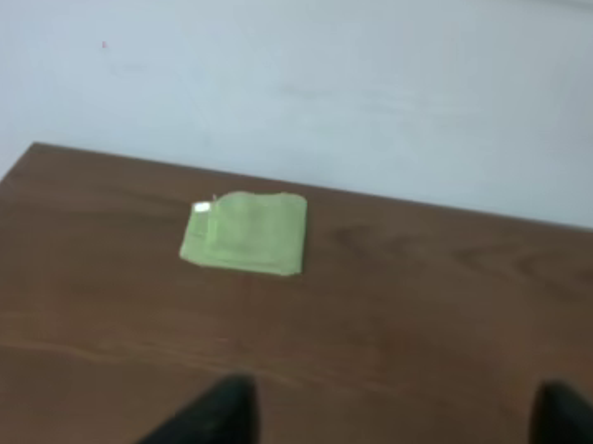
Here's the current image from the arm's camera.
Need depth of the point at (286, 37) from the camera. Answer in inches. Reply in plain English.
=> The estimated depth of the point at (286, 37) from the camera is 30.6 in.
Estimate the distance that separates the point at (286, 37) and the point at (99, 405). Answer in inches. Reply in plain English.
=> The segment joining the point at (286, 37) and the point at (99, 405) has a length of 20.9 in.
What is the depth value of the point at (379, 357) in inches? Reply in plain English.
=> From the lens, the point at (379, 357) is about 27.5 in away.
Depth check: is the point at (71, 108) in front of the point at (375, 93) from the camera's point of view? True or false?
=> False
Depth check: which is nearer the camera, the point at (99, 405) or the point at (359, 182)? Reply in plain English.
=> The point at (99, 405) and the point at (359, 182) differ in depth, and the closer of them is the point at (99, 405).
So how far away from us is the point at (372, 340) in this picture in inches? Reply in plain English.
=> The z-distance from the camera to the point at (372, 340) is 28.2 in.
